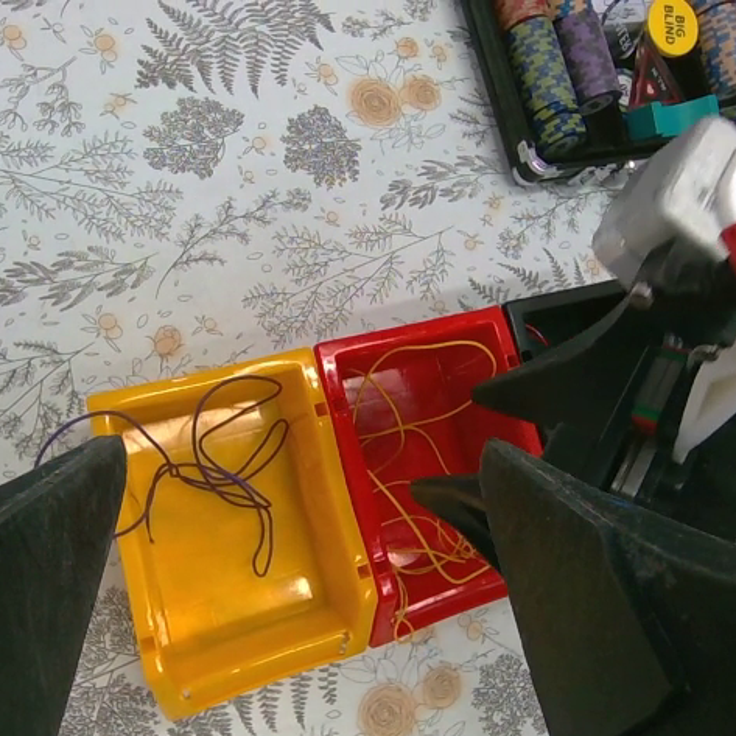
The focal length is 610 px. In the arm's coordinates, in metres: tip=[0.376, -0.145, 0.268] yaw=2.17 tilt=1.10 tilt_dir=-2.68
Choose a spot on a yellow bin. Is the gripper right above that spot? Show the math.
Yellow bin: pixel (224, 630)
Going straight down, the gripper lands at: (203, 483)
Gap right in the image ~ 0.017 m
Gap up in the image ~ -0.088 m
Image right, in the arm's axes = (cos(yaw), sin(yaw)) = (cos(2.17), sin(2.17)) = (-0.564, 0.826)
Image up, in the arm's axes = (-sin(yaw), cos(yaw)) = (-0.826, -0.564)
Move = gap right * image right + gap up * image up = 0.017 * (-0.564, 0.826) + (-0.088) * (-0.826, -0.564) = (0.063, 0.064) m
New position = tip + move = (0.376, -0.145) + (0.063, 0.064) = (0.439, -0.081) m
Length of the move = sqrt(0.063**2 + 0.064**2) = 0.090 m
Lined up (within 0.02 m)? 0.090 >= 0.02, so no
